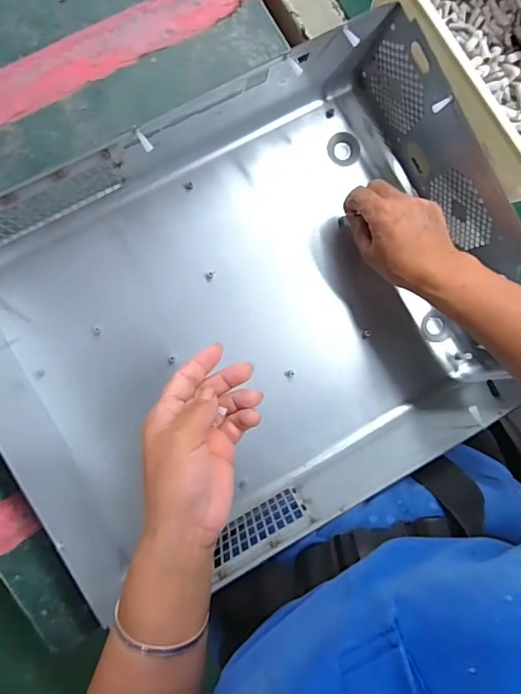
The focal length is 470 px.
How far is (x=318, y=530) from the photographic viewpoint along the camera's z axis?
1.154 ft

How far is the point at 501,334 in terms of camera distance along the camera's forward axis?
34.5 centimetres

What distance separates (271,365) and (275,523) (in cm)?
14.8

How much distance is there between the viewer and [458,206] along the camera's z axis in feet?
1.38

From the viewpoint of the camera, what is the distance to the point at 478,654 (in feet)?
0.62

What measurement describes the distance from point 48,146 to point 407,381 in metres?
0.41

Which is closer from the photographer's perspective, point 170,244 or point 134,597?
point 134,597

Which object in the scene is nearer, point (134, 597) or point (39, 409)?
point (134, 597)

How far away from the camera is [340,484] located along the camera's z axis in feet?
1.33

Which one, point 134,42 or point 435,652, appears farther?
point 134,42

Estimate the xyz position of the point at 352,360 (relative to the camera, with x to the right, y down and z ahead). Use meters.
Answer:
(0.091, 0.012, 0.464)

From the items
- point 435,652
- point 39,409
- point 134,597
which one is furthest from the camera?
point 39,409

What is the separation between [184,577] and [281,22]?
0.49 m

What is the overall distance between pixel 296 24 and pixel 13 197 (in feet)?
1.06

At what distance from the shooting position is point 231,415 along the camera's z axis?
0.35 meters

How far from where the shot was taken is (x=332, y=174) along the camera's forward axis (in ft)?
1.49

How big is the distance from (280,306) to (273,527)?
199 millimetres

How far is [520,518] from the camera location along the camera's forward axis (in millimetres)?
350

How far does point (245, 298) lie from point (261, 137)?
153 millimetres

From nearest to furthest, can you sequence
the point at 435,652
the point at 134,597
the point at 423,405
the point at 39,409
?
the point at 435,652 < the point at 134,597 < the point at 39,409 < the point at 423,405

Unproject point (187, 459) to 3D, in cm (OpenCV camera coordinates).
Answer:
(-4.8, 7.2, 30.7)

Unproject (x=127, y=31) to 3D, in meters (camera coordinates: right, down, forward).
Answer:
(-0.125, -0.298, 0.425)

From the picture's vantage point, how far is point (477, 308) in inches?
13.97
